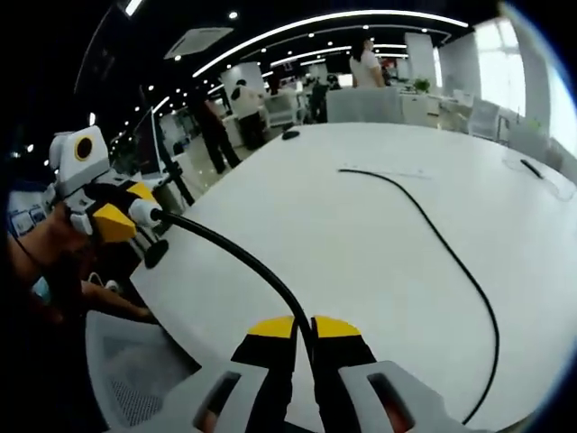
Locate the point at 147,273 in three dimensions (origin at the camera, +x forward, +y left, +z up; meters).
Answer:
(0.389, 0.409, -0.135)

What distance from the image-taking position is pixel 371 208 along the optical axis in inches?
15.21

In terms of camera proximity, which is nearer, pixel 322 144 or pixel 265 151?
pixel 322 144

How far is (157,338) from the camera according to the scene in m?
0.232

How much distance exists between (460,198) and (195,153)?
5.387 meters

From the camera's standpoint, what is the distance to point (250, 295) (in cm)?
29.6

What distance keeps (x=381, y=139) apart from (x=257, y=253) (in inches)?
26.48

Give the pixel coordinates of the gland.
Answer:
[144,213]

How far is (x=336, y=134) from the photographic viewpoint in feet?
2.695

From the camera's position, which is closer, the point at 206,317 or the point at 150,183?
the point at 206,317

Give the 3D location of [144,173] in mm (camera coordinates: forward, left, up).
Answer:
(588, 638, 213)

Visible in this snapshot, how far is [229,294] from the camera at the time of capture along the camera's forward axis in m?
0.304

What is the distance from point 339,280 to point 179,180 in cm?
72.4

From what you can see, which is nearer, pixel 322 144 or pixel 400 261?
pixel 400 261

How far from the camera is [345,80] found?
8.580 feet

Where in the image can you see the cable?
[242, 257]

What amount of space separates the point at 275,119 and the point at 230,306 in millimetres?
2989

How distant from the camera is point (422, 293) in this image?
22.3 centimetres

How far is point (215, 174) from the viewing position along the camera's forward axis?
3020 millimetres
